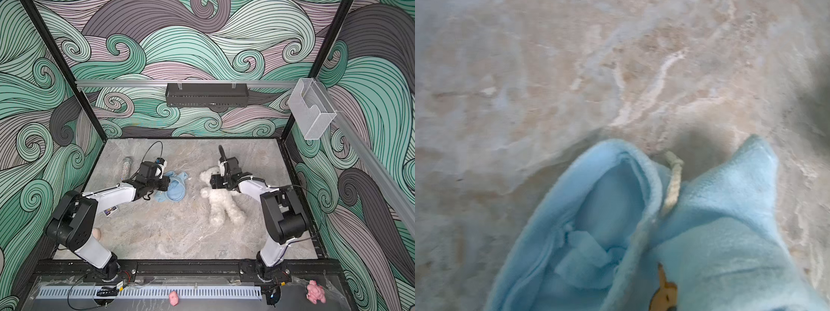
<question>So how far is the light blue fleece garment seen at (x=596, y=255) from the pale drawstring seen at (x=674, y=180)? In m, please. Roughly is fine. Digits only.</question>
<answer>0.06</answer>
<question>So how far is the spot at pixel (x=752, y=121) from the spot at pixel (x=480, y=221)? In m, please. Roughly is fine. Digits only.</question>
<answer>0.20</answer>
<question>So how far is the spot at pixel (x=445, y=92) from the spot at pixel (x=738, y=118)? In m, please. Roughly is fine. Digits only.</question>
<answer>0.20</answer>
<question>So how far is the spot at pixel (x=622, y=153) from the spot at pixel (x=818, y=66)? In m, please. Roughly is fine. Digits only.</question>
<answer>0.22</answer>
